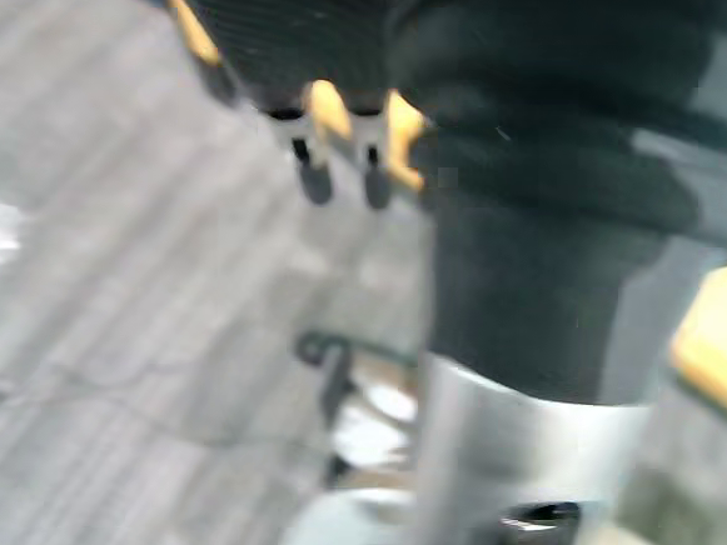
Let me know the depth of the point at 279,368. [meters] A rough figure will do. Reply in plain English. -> Measured from the camera, the point at 279,368 is 0.53 m away.
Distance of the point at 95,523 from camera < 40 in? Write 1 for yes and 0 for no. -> 1
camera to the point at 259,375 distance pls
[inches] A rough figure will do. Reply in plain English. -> The point at 259,375 is at a depth of 21 in.
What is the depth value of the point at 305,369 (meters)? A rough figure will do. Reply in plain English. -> The z-distance from the camera to the point at 305,369 is 0.54 m.
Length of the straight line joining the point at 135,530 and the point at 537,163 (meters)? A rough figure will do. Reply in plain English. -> distance from the point at 135,530 to the point at 537,163 is roughly 0.61 m
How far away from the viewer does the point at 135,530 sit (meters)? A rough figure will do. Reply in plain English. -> In this image, the depth of the point at 135,530 is roughly 0.47 m.
